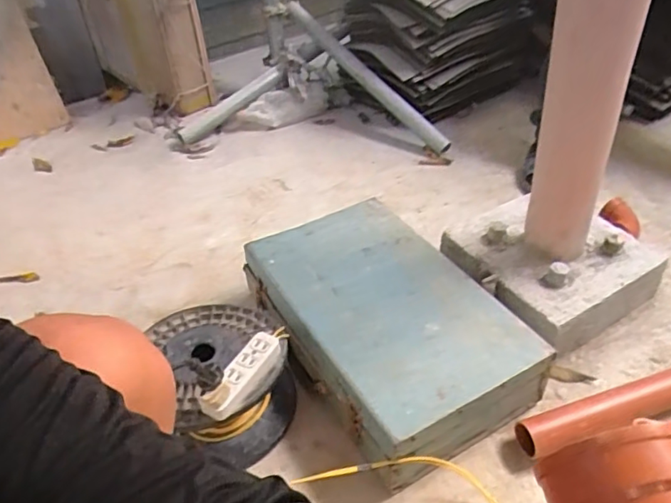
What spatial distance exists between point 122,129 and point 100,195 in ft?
1.116

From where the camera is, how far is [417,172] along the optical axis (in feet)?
4.585

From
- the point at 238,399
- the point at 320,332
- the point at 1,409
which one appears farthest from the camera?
the point at 320,332

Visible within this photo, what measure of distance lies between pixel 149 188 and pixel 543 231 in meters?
0.941

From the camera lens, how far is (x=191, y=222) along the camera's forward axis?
1.315 metres

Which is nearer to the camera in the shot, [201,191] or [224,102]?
[201,191]

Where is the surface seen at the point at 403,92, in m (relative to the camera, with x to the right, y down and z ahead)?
(0.185, -0.433, 1.502)

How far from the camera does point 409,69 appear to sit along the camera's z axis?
1.448 m

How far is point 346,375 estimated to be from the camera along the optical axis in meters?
0.812

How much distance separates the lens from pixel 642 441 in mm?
197

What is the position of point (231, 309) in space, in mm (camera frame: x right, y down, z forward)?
(-170, 96, 913)

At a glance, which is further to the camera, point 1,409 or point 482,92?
point 482,92

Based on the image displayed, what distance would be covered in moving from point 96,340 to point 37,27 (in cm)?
194.3

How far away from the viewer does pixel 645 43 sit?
50.24 inches

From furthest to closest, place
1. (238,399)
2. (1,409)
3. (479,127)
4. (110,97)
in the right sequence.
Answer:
(110,97)
(479,127)
(238,399)
(1,409)

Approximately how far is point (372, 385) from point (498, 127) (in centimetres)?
102.8

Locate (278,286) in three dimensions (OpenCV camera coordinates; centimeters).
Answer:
(-9.8, 6.1, 96.3)

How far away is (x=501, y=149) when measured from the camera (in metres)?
1.467

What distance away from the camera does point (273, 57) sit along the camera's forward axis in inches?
64.30

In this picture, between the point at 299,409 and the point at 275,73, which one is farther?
the point at 275,73

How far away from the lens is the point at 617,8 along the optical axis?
27.41 inches

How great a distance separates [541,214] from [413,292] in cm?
26.7

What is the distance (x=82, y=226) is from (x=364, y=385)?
894mm
